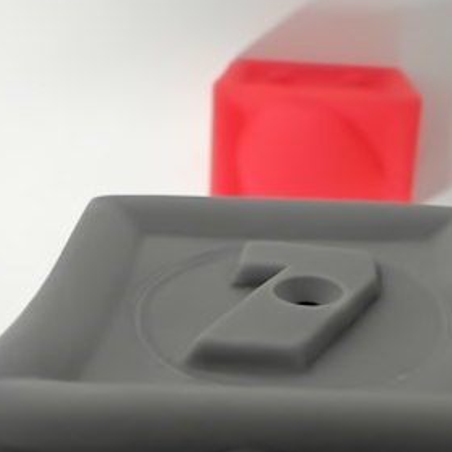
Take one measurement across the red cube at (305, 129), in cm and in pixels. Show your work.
True size ≈ 5.3 cm
Edges: (214, 126), (417, 134)
Apparent size = √((417 − 214)² + (134 − 126)²) = 203 px
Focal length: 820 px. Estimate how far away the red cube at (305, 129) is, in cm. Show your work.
Depth = focal length × true size / apparent size = 820 × 5.3 / 203 = 21.4 cm
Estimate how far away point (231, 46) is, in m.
0.26
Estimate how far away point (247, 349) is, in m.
0.08
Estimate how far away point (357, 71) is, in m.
0.25
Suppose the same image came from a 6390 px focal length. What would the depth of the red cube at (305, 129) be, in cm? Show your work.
Depth = focal length × true size / apparent size = 6390 × 5.3 / 203 = 166.8 cm
